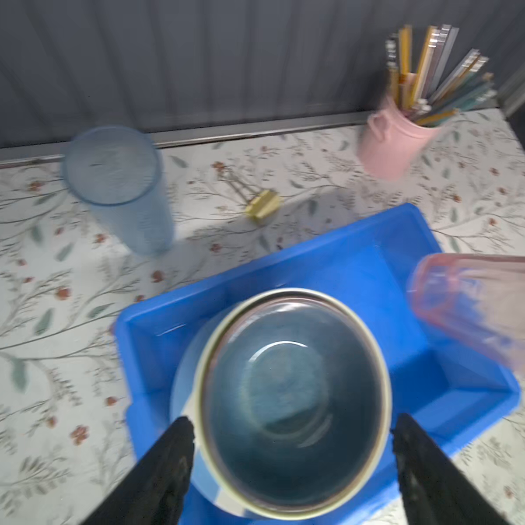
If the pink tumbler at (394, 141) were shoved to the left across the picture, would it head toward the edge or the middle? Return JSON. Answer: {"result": "the middle"}
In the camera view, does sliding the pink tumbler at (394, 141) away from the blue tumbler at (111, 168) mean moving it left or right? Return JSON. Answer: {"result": "right"}
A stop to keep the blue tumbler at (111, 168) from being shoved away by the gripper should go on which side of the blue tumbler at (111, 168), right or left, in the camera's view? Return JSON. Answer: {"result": "left"}
